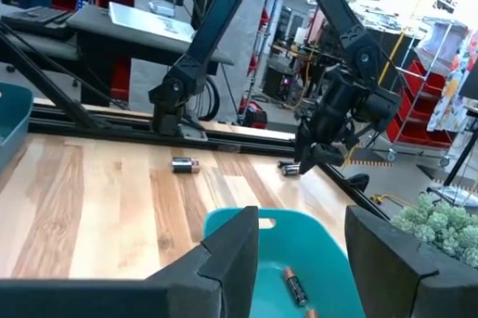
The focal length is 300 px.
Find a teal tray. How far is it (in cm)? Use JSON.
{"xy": [299, 246], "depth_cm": 37.8}
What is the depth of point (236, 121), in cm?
253.2
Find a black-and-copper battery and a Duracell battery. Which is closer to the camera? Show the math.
Black-and-copper battery: pixel (186, 165), depth ≈ 53.8 cm
Duracell battery: pixel (295, 287), depth ≈ 35.3 cm
Compare the depths: 35.3 < 53.8
Closer: Duracell battery
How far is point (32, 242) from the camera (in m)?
0.319
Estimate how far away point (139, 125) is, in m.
0.621
